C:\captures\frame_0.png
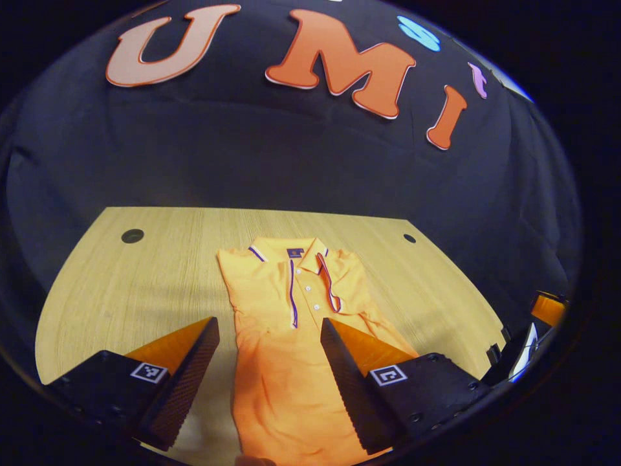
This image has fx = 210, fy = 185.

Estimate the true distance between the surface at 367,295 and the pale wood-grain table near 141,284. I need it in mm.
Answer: 409 mm
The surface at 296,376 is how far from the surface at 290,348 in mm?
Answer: 48 mm
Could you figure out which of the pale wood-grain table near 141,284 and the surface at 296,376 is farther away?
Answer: the pale wood-grain table near 141,284
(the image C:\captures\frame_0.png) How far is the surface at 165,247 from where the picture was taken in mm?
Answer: 338 mm
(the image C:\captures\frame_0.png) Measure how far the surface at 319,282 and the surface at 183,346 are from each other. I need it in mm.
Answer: 309 mm
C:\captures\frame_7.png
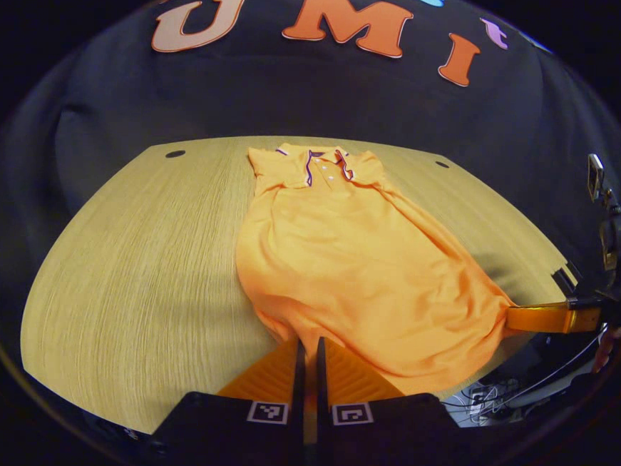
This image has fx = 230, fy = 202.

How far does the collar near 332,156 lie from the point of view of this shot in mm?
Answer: 512 mm
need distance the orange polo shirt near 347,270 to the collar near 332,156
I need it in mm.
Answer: 368 mm
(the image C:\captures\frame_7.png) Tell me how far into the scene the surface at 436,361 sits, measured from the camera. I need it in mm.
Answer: 148 mm
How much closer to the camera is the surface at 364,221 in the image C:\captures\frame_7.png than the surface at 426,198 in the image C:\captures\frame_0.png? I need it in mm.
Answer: 450 mm
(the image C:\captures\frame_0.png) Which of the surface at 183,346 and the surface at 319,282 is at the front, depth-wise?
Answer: the surface at 183,346
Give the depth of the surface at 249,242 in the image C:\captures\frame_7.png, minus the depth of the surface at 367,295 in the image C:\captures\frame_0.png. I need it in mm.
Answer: -114 mm
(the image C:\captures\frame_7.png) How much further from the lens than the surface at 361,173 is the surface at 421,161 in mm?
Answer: 225 mm
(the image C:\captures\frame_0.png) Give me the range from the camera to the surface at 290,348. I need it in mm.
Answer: 248 mm
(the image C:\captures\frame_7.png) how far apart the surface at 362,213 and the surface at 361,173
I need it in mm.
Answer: 150 mm
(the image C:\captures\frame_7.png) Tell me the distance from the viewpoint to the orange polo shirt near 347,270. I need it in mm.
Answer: 243 mm
